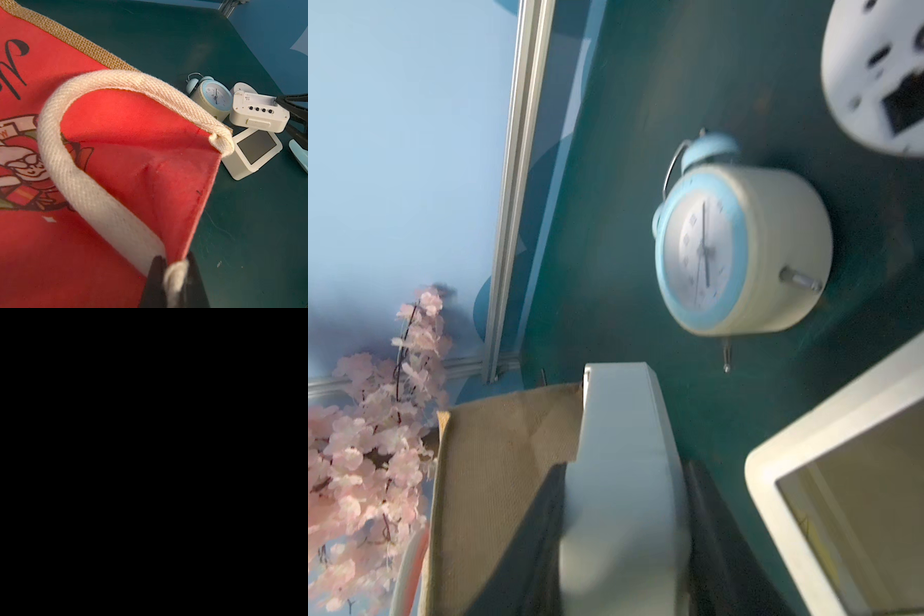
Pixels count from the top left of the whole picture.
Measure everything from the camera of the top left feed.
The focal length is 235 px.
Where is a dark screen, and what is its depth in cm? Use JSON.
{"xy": [253, 148], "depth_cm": 45.7}
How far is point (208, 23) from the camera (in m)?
0.713
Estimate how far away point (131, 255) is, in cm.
10.1
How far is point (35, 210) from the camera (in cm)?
15.6
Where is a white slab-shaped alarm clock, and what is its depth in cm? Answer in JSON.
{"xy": [256, 113], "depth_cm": 38.1}
